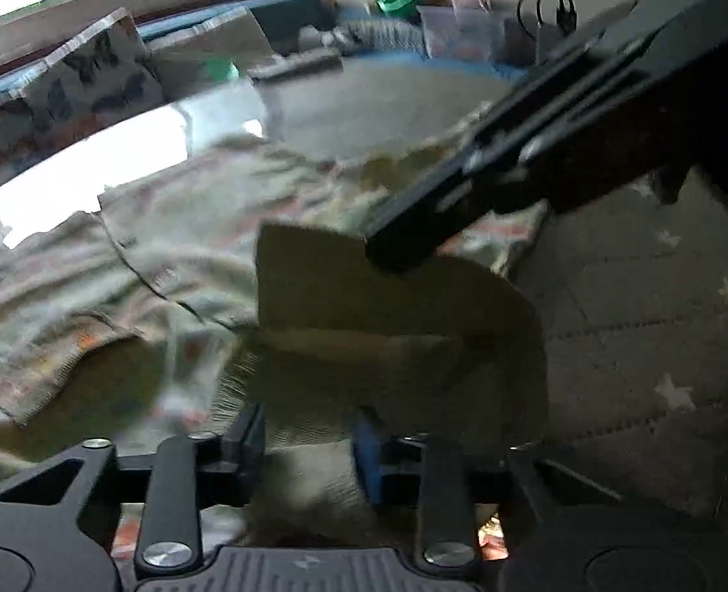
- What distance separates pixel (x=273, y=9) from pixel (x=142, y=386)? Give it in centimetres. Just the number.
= 237.7
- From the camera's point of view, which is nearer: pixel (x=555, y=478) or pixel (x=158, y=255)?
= pixel (x=555, y=478)
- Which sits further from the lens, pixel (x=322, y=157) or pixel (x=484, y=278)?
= pixel (x=322, y=157)
